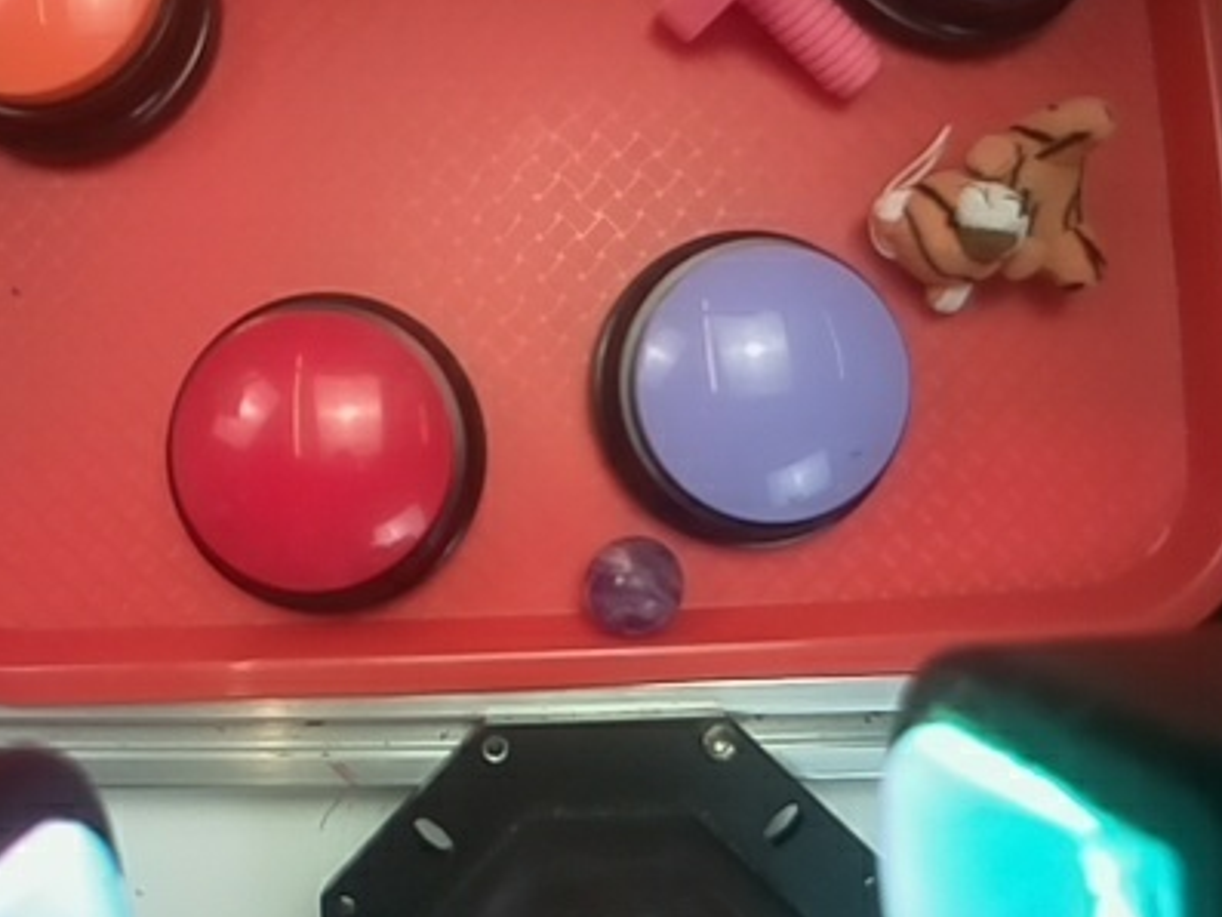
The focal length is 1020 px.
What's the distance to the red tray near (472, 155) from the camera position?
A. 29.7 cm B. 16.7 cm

A

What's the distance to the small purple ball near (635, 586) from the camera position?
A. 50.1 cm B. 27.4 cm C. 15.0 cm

B

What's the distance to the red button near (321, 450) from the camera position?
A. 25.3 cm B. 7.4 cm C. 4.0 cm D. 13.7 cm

A

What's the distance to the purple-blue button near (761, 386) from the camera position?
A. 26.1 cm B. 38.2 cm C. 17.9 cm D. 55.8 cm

A

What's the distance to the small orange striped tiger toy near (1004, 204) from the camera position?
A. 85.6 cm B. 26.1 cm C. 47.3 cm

B

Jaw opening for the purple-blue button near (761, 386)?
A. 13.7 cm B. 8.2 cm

B

